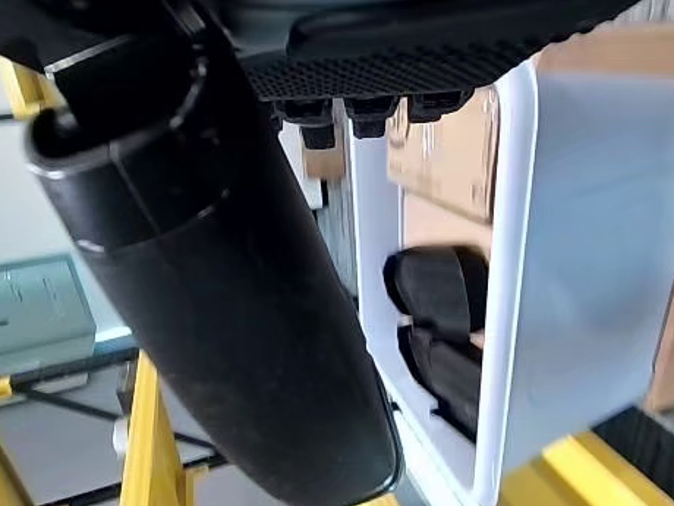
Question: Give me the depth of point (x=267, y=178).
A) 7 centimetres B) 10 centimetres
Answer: A

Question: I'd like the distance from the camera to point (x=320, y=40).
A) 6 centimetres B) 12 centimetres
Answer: A

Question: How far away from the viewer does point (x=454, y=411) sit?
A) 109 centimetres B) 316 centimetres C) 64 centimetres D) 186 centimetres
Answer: C

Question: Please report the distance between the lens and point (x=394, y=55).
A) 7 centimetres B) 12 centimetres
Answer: A

